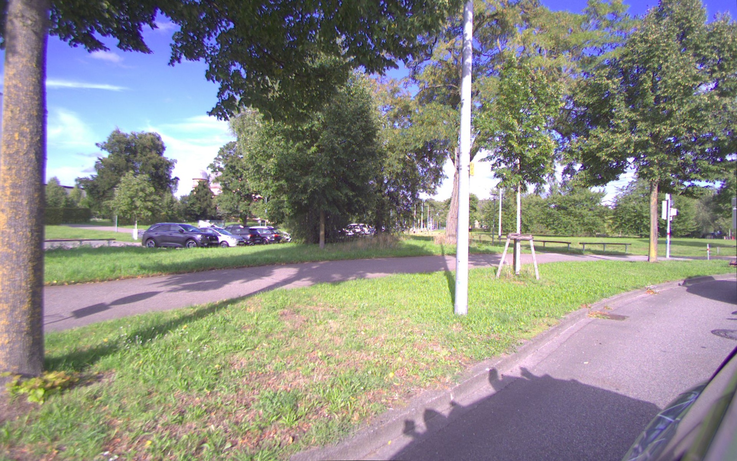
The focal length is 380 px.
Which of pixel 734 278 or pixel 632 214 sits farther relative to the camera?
pixel 632 214

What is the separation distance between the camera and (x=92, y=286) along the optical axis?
26.7 ft

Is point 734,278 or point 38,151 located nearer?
point 38,151

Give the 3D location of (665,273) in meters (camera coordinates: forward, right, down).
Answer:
(11.80, 9.34, 1.42)

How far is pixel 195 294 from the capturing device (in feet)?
24.2

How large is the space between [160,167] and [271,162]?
62550 mm

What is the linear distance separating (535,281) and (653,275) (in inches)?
188

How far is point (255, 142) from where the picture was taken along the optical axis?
620 inches

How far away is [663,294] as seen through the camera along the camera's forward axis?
8.87 metres

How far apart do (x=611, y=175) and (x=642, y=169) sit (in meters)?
1.44

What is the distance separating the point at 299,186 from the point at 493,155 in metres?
8.09

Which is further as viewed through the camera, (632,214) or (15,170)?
(632,214)

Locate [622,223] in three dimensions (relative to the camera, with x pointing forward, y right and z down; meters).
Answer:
(55.30, 37.54, -0.36)

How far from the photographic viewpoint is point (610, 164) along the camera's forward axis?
58.7 ft

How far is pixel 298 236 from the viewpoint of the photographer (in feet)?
73.2

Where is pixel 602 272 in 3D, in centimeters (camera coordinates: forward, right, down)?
(1221, 766, 145)

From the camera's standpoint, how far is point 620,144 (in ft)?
47.2

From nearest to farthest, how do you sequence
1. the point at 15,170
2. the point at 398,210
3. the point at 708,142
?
the point at 15,170 < the point at 708,142 < the point at 398,210

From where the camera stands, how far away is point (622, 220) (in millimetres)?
55759

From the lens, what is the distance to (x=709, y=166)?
599 inches

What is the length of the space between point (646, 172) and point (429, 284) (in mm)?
11287

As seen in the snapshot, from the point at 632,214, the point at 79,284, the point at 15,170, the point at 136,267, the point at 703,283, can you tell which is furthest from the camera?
the point at 632,214

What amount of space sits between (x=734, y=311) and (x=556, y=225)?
57.6m
